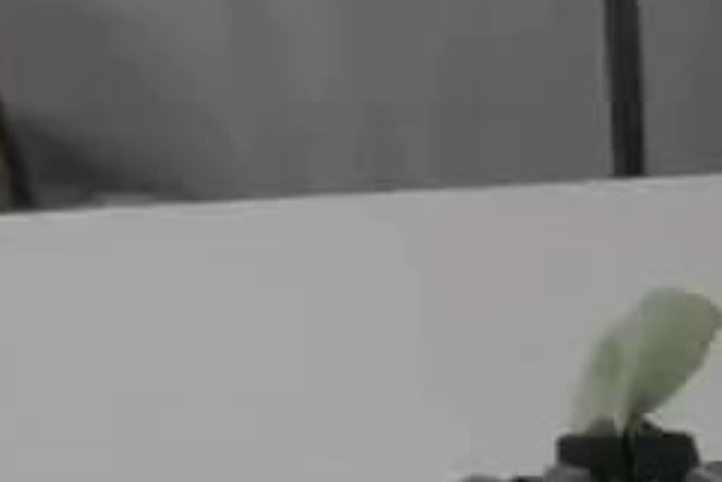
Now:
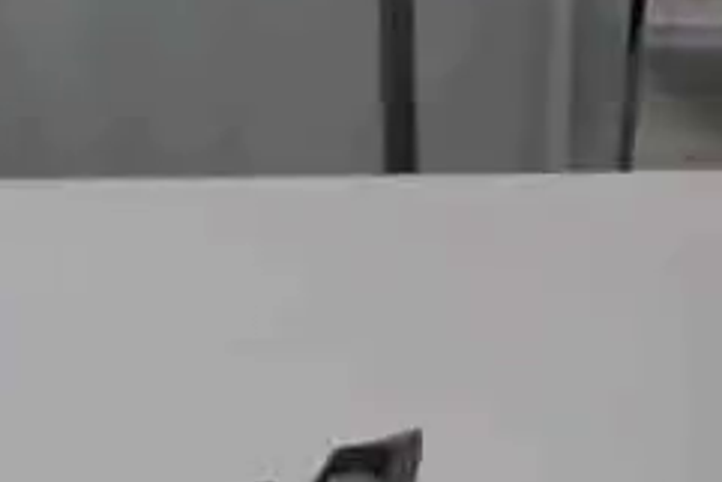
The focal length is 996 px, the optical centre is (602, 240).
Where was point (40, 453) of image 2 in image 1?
[318, 462]
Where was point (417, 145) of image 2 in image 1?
[645, 142]
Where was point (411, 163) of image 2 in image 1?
[639, 160]
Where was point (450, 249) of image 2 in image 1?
[697, 252]
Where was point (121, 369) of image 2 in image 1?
[386, 379]
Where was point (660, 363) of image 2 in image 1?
out of view
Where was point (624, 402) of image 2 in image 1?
out of view
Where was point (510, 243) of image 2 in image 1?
out of view
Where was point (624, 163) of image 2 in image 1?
out of view
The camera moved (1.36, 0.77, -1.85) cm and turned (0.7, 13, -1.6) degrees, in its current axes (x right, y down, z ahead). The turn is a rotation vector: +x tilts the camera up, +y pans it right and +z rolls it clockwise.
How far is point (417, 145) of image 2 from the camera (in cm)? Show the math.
Same point in image 1: (645, 142)
Lens distortion: small
With the camera's turn undone = (645, 142) rotated by (-0.7, -13, 1.6) degrees = (420, 151)
Disparity in y = 151 − 145 = 6 px, too small to triangulate
Depth by eye ≈ 193.2 cm
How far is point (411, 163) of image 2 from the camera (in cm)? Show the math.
Same point in image 1: (639, 160)
Lens distortion: small
With the camera's turn undone = (639, 160) rotated by (-0.7, -13, 1.6) degrees = (413, 169)
Disparity in y = 169 − 163 = 6 px, too small to triangulate
Depth by eye ≈ 194.1 cm
